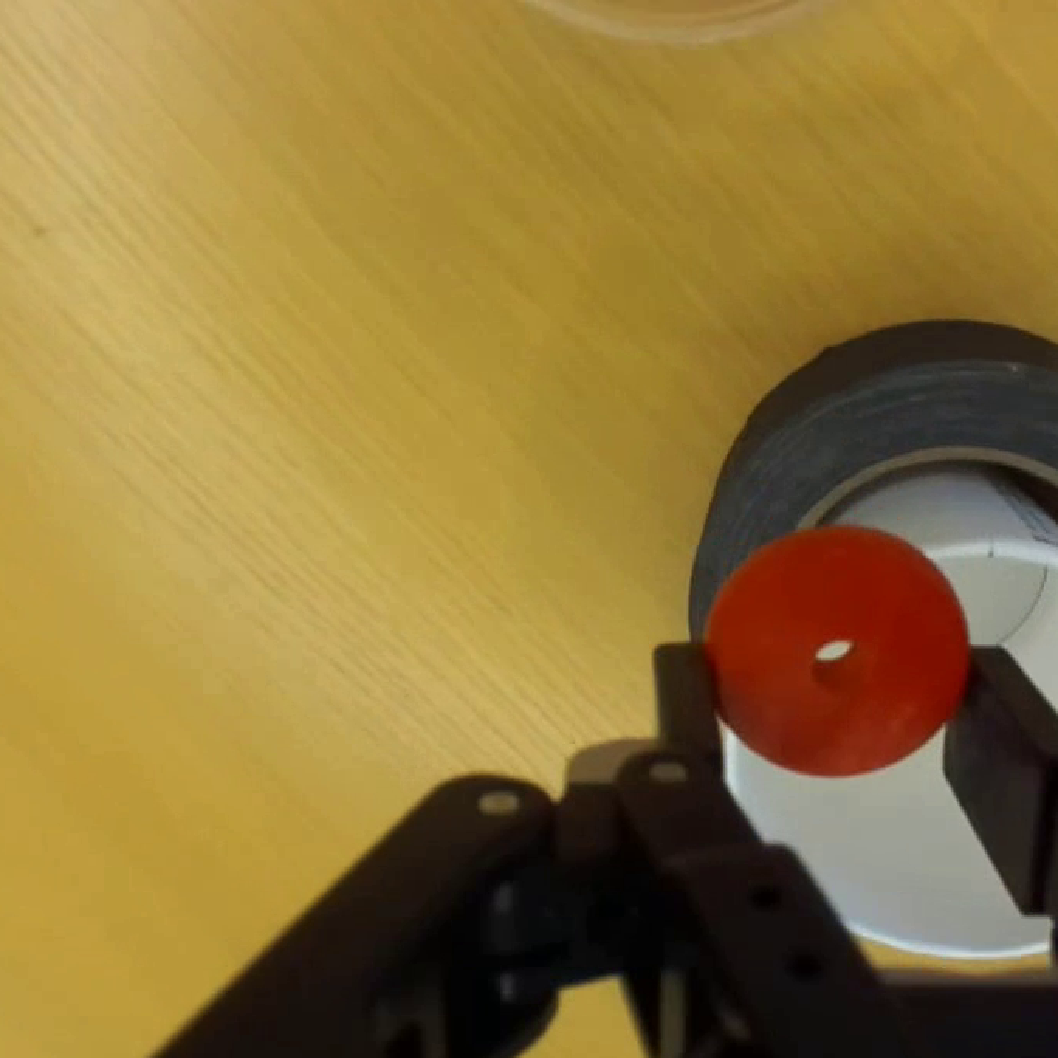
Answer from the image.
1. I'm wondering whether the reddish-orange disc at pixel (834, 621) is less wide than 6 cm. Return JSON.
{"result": true}
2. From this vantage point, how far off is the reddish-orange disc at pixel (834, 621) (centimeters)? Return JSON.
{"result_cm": 15.3}
